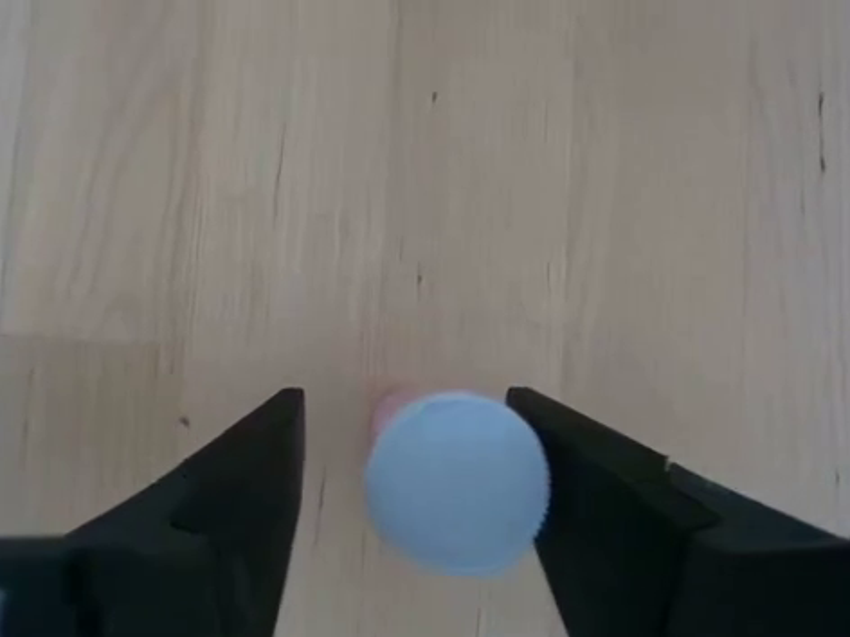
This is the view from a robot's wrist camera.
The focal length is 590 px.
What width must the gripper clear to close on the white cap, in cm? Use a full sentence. The breadth of the white cap is about 2.7 centimeters.
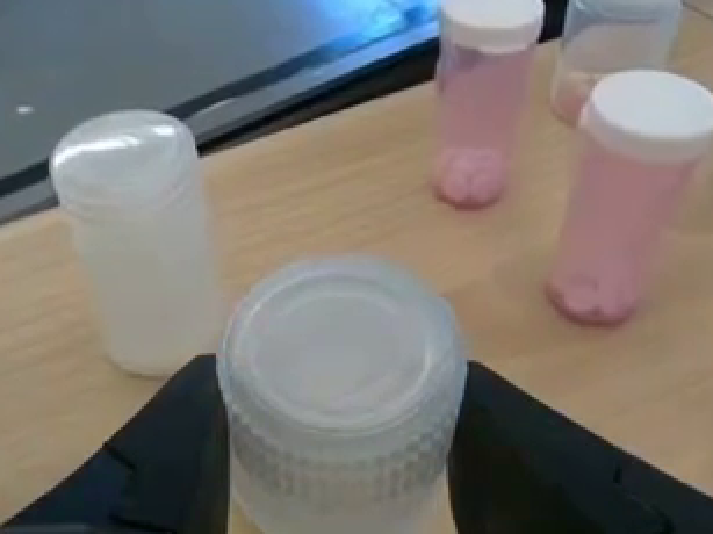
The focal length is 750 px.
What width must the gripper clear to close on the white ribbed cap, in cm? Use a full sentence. The breadth of the white ribbed cap is about 2.9 centimeters.
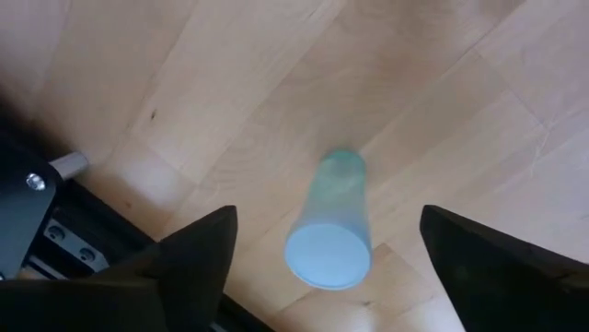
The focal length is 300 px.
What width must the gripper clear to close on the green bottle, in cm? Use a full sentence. The breadth of the green bottle is about 2.2 centimeters.
